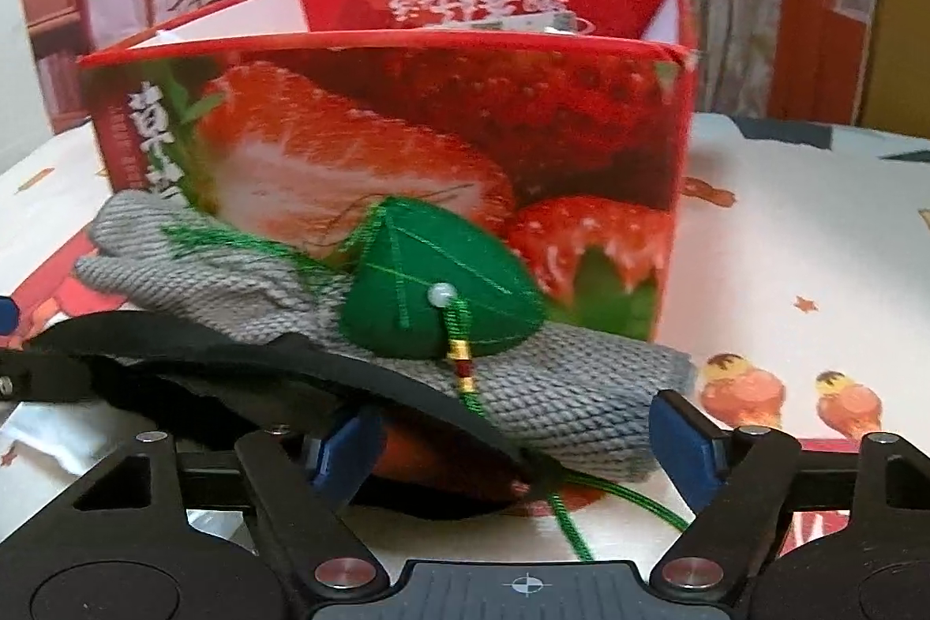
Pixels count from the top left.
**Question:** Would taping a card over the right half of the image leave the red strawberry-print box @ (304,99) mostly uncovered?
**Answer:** yes

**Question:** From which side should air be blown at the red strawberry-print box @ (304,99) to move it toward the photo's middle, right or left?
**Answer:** left

